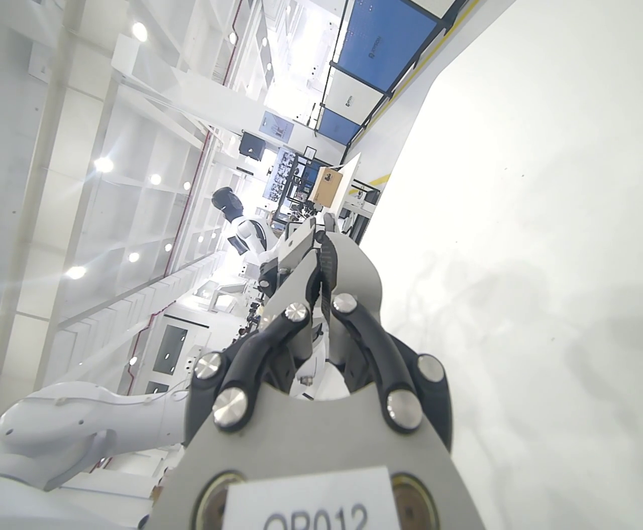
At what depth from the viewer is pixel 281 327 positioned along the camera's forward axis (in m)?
0.081

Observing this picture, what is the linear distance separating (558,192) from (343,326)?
234mm

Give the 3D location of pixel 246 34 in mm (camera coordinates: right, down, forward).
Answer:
(-1521, -4267, 4338)

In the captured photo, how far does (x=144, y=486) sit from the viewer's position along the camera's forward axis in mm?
3396

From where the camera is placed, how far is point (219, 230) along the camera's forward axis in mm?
5865

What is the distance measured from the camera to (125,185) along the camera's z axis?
3.576 metres

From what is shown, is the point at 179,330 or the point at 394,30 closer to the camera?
the point at 394,30

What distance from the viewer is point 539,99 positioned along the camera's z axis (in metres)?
0.244

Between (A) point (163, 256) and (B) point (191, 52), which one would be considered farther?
(A) point (163, 256)

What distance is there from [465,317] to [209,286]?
632.4 centimetres

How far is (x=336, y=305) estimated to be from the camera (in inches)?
3.37

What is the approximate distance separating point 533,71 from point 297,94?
5928 mm

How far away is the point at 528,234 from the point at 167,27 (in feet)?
16.901

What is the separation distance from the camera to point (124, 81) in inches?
113.63

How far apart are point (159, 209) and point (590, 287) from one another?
219.70 inches

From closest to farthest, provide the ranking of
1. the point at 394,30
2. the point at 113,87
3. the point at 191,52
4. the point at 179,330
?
the point at 394,30, the point at 113,87, the point at 191,52, the point at 179,330

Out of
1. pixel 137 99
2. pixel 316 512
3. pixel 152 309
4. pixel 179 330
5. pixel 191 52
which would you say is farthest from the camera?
pixel 179 330

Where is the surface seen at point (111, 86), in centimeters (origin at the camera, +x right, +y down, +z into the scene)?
(-262.0, -206.2, 271.5)

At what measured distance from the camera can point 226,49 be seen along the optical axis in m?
4.322

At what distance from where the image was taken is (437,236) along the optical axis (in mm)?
327

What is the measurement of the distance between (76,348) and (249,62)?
19.953 feet

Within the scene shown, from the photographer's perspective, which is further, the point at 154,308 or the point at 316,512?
the point at 154,308

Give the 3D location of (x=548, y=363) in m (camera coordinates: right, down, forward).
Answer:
(0.157, 0.076, 0.159)
